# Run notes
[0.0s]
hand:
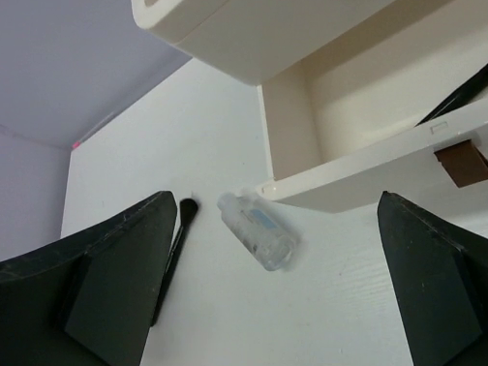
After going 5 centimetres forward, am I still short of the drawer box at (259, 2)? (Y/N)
Y
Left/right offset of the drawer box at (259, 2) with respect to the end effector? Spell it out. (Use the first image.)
left one centimetre
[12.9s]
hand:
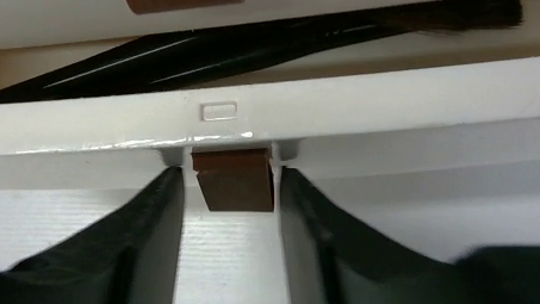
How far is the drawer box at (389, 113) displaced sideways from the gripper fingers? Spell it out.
right four centimetres
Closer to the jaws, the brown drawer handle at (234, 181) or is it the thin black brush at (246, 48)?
the brown drawer handle
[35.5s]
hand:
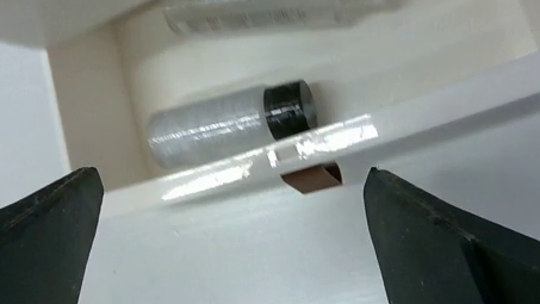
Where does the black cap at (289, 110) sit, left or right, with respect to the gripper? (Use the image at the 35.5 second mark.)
right
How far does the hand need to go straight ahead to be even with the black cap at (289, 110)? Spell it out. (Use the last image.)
seven centimetres
